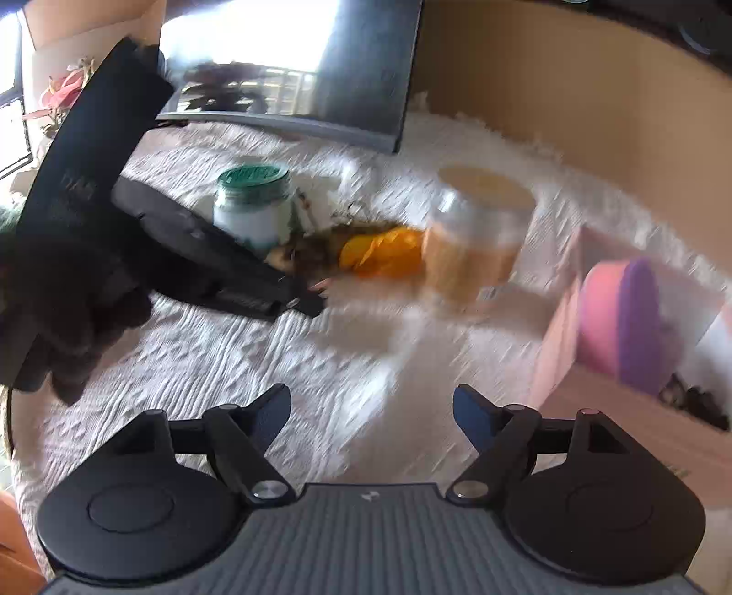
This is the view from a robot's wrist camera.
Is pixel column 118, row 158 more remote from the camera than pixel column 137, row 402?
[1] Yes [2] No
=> [2] No
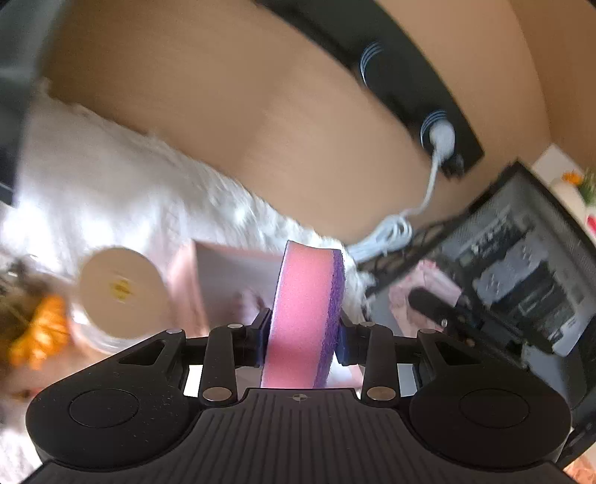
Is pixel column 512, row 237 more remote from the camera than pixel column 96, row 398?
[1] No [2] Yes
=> [2] Yes
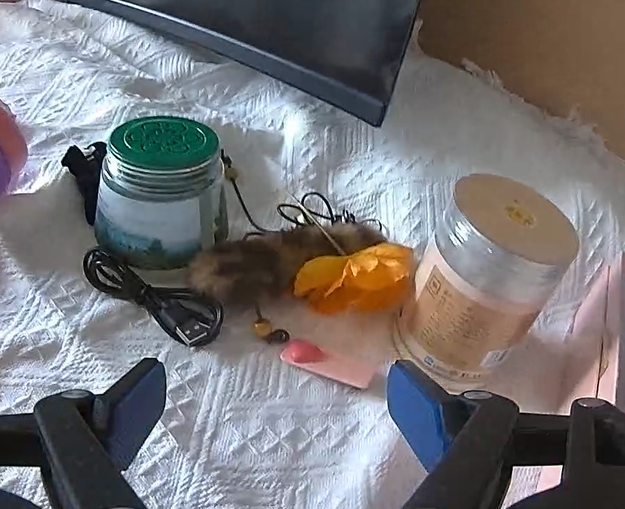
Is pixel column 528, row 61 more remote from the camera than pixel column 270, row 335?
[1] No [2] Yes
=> [2] Yes
